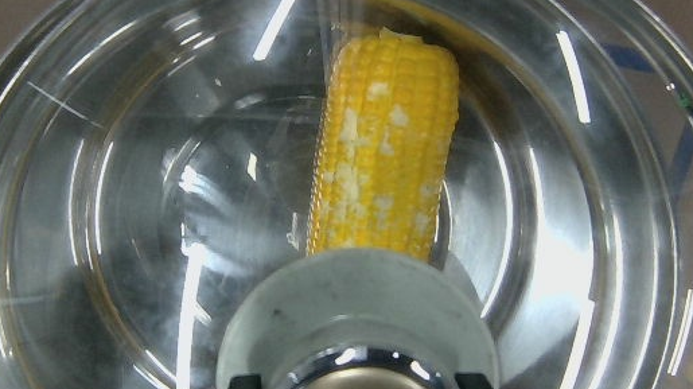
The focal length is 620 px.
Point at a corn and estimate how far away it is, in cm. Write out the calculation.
Location: (390, 115)
Edges: (320, 136), (446, 160)
Size in pixels = sqrt((446 - 320)^2 + (160 - 136)^2) = 128 px
Physical size ≈ 5.0 cm
Depth = focal length * physical size / size in pixels = 620 * 5.0 / 128 = 24.2 cm
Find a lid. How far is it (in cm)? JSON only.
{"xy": [127, 189], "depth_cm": 27.5}
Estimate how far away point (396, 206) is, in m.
0.233
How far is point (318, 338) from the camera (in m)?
0.146
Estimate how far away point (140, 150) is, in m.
0.273
